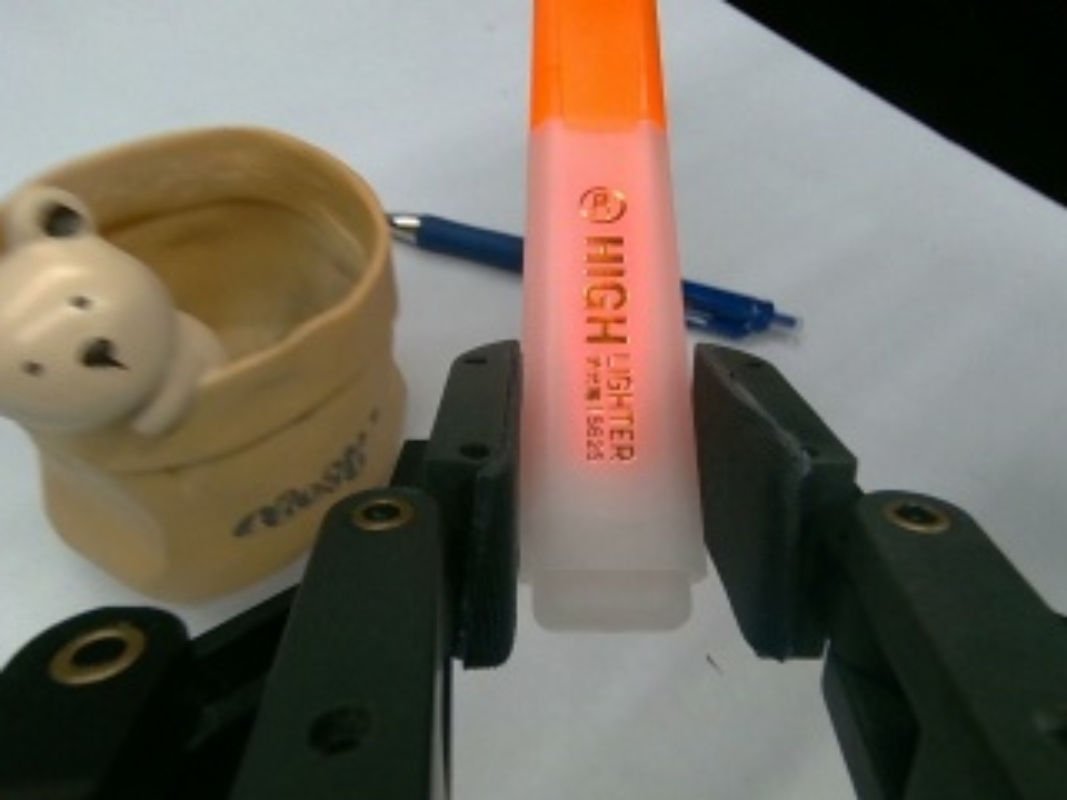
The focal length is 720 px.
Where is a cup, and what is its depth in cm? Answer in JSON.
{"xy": [218, 415], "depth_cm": 12.3}
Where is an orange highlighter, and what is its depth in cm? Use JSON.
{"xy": [598, 315], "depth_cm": 9.9}
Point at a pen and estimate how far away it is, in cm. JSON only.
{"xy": [485, 245], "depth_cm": 24.4}
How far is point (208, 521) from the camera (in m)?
0.141
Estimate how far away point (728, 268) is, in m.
0.267
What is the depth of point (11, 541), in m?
0.174
